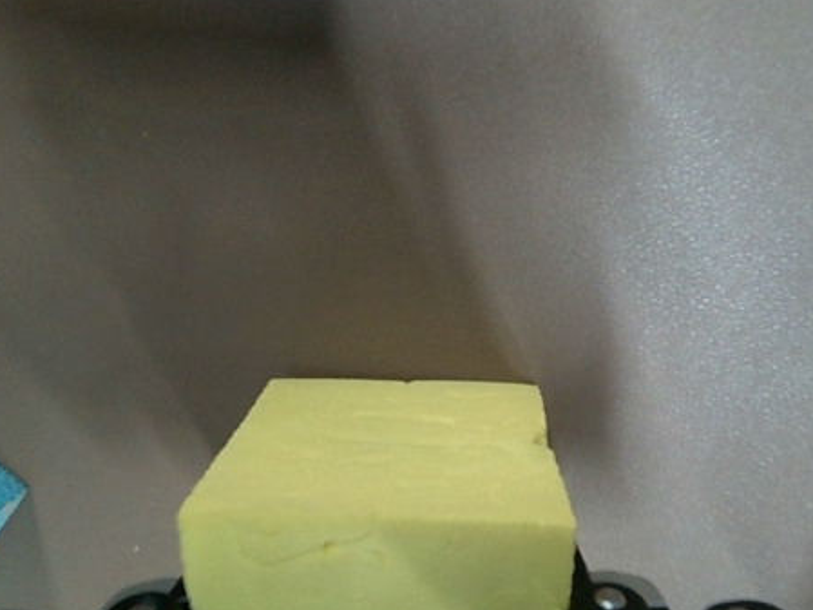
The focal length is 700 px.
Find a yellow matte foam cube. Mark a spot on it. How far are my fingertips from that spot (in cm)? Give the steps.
Where the fingertips would meet: pixel (398, 527), depth ≈ 16.4 cm
Yellow matte foam cube: pixel (377, 531), depth ≈ 10.5 cm
Forward = object depth - fingertip depth = 10.5 - 16.4 = -5.9 cm
Right of the fingertips ≈ 0.1 cm
Down from the fingertips ≈ -2.1 cm
Straight-line distance = sqrt(forward^2 + right^2 + down^2) = sqrt((-5.9)^2 + 0.1^2 + (-2.1)^2) = 6.3 cm
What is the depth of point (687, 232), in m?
0.147
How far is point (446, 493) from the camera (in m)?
0.112
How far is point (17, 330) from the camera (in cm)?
17.0
